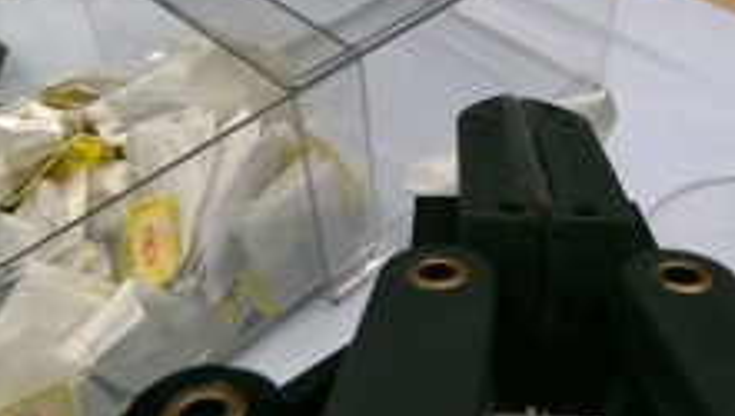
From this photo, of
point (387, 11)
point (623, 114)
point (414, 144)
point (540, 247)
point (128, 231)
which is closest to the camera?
point (540, 247)

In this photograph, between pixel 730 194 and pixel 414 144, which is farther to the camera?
pixel 414 144

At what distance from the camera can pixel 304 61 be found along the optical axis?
22.5 centimetres

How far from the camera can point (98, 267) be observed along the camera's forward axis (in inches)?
9.03

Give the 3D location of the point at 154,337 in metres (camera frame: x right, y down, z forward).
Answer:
(-0.068, 0.041, 0.249)

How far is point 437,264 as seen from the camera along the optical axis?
0.08 metres

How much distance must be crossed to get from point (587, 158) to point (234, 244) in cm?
17.6

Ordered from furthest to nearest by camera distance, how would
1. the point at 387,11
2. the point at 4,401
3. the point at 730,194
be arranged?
the point at 387,11
the point at 4,401
the point at 730,194

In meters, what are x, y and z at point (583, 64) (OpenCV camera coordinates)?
(0.106, -0.070, 0.340)

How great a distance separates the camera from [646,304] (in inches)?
2.68

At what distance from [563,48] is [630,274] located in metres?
0.26

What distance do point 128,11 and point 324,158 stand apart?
0.382ft

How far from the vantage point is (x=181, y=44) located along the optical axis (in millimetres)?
298

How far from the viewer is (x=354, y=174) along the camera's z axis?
262 mm

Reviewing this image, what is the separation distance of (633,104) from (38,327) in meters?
0.28

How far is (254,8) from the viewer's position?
10.31 inches

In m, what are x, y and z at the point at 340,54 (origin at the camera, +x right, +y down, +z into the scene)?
(-0.008, -0.047, 0.222)

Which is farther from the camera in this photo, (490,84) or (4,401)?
(490,84)

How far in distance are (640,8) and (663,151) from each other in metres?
0.13

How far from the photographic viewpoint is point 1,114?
295 millimetres

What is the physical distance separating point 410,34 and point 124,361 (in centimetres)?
13.8

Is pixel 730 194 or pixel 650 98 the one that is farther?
pixel 650 98

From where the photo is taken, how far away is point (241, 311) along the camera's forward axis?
270mm
